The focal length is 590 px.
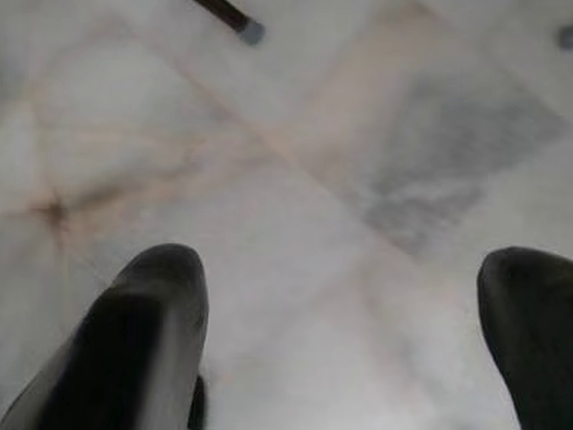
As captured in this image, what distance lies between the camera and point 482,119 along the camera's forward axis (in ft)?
2.322

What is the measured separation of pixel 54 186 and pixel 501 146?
0.520 metres

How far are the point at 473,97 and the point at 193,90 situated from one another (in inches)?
13.26

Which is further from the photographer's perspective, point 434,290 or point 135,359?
point 434,290

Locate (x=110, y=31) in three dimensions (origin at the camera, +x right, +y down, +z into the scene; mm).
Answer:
(-209, -218, 684)

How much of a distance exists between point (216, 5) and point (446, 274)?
0.389m

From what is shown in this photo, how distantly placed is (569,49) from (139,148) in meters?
0.587

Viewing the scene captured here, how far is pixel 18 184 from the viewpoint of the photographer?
2.108ft

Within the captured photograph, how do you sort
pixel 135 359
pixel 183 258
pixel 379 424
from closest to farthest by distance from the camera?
1. pixel 135 359
2. pixel 183 258
3. pixel 379 424

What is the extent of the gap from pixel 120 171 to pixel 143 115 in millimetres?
71

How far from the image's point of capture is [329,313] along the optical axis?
2.110ft

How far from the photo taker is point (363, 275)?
0.652m

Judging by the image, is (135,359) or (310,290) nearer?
(135,359)

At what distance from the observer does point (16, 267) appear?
625mm

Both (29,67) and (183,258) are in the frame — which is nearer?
(183,258)

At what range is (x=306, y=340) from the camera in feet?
2.088

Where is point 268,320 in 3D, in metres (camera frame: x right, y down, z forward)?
(-0.021, 0.117, 0.637)

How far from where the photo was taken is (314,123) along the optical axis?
67.8 cm

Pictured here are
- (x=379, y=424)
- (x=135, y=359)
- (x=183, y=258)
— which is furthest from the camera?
(x=379, y=424)

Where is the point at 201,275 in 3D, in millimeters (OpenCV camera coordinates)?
(-14, 10, 96)

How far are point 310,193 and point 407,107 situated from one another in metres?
0.156

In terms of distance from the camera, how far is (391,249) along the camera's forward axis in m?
0.659

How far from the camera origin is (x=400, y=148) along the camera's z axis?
2.236ft
